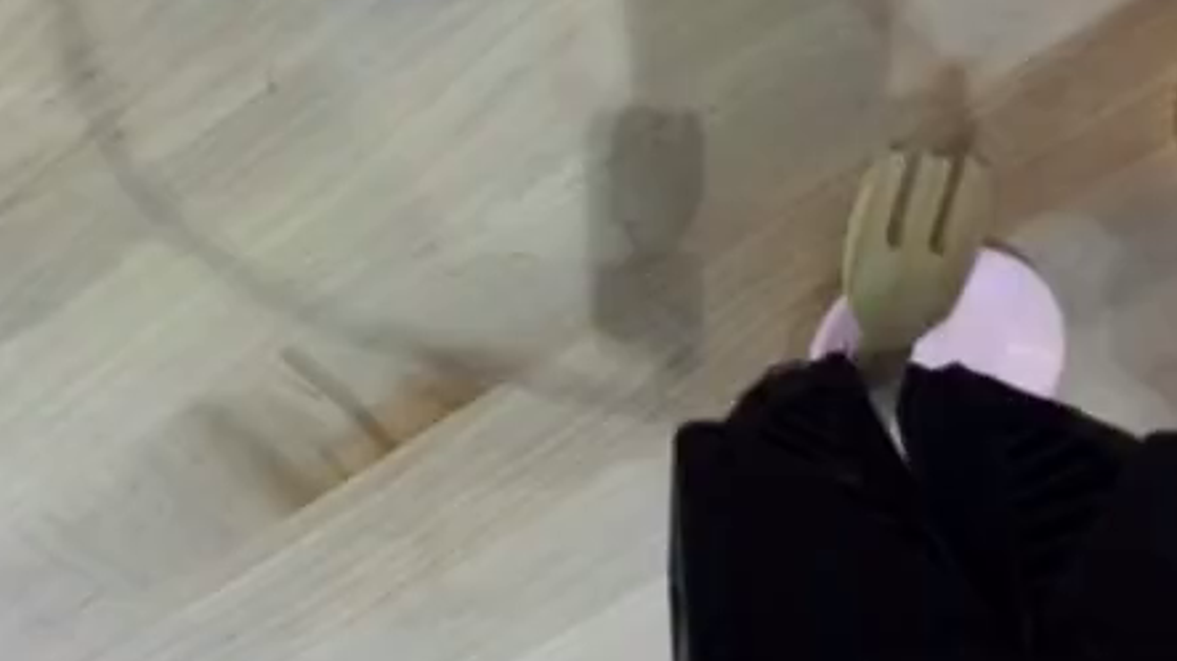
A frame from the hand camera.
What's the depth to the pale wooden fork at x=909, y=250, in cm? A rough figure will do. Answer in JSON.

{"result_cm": 19}

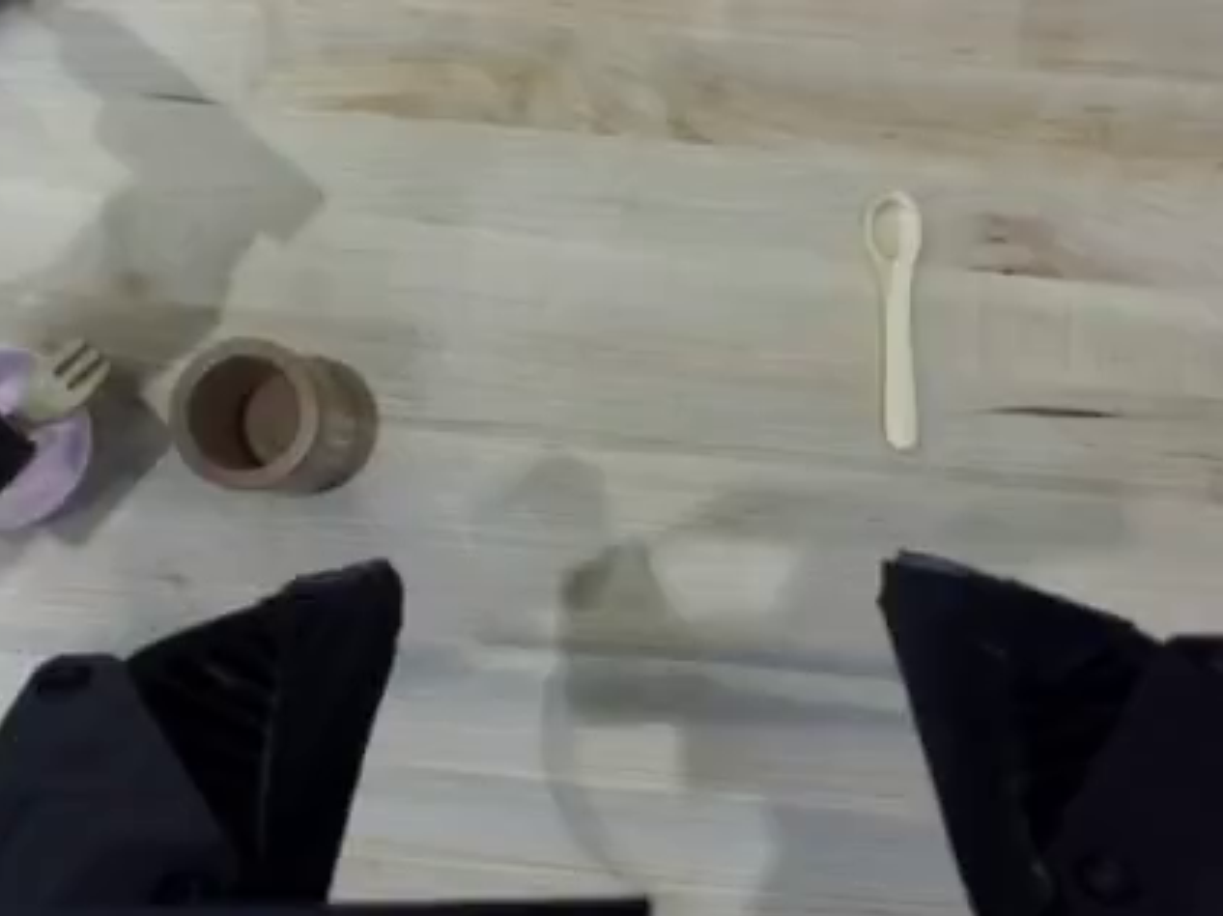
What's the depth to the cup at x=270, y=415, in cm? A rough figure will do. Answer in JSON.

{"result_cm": 44}

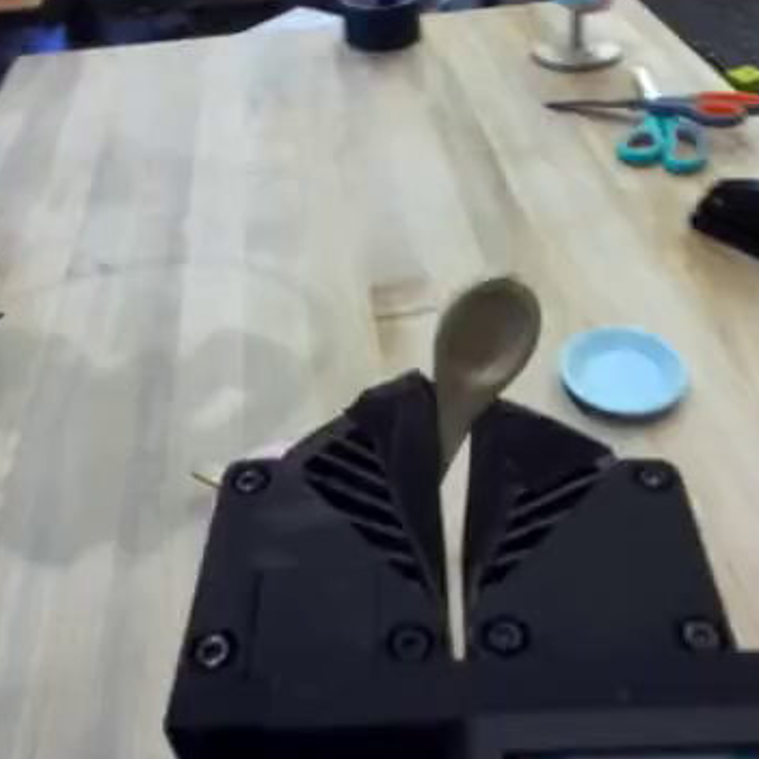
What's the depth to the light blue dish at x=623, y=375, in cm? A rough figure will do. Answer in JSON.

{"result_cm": 50}

